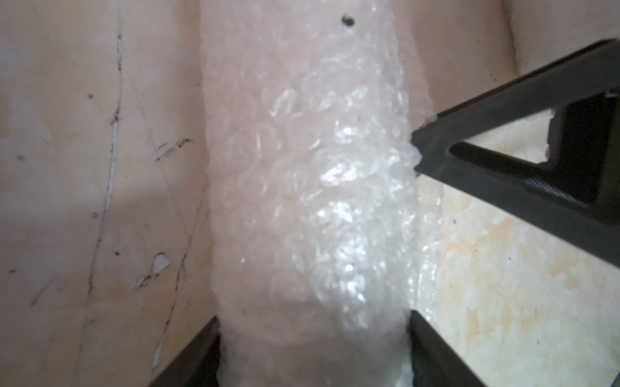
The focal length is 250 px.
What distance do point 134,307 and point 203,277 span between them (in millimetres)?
26

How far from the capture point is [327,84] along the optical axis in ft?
0.218

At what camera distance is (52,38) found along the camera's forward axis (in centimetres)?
9.3

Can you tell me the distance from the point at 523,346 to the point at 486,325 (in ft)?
0.150

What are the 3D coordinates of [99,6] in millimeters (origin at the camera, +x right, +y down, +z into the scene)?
(-84, -70, 98)

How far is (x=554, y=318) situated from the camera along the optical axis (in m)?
0.204

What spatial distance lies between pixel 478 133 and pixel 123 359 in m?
0.152

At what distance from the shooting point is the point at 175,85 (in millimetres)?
107

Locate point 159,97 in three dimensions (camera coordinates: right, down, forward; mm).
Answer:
(-63, -38, 105)

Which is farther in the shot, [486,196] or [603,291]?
[603,291]

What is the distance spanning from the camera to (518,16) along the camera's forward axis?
0.625ft

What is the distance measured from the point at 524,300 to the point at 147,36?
28.4cm

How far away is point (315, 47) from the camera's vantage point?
0.218 ft

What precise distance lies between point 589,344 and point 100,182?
1.242 feet

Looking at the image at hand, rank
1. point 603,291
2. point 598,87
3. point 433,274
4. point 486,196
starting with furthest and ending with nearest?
1. point 603,291
2. point 433,274
3. point 486,196
4. point 598,87

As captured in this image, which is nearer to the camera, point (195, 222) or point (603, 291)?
point (195, 222)

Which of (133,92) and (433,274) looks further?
(433,274)

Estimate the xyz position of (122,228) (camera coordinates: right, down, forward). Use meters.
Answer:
(-0.073, 0.012, 0.099)

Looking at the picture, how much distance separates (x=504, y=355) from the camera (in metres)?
0.177

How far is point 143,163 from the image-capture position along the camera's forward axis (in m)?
0.102

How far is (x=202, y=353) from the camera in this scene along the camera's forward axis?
0.075m

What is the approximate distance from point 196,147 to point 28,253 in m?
0.064

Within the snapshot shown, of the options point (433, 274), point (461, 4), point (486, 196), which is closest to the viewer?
point (486, 196)
